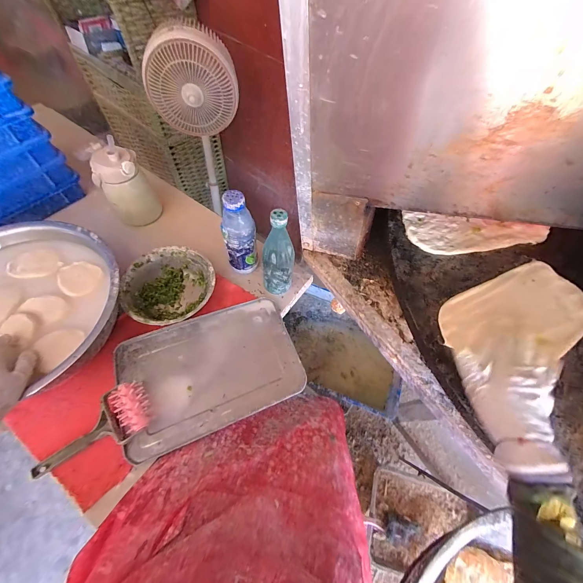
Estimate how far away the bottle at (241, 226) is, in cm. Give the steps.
Endpoints: (236, 190), (241, 273)
Physical size ≈ 18.0 cm
Size in the image = √((241 − 236)² + (273 − 190)²) = 83 px
Focal length ≈ 270 px
Distance = focal length × physical size / size in the image = 270 × 18.0 / 83 = 58.6 cm
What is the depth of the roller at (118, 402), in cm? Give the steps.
Endpoints: (31, 476), (147, 395)
Physical size ≈ 24.6 cm
Size in the image = √((147 − 31)² + (476 − 395)²) = 141 px
Distance = focal length × physical size / size in the image = 270 × 24.6 / 141 = 47.1 cm
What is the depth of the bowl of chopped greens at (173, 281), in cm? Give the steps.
Endpoints: (120, 284), (215, 284)
Physical size ≈ 21.2 cm
Size in the image = 215 − 120 = 95 px
Distance = focal length × physical size / size in the image = 270 × 21.2 / 95 = 60.3 cm
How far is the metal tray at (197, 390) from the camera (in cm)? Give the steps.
Endpoints: (121, 444), (302, 365)
Physical size ≈ 39.6 cm
Size in the image = √((302 − 121)² + (444 − 365)²) = 197 px
Distance = focal length × physical size / size in the image = 270 × 39.6 / 197 = 54.3 cm
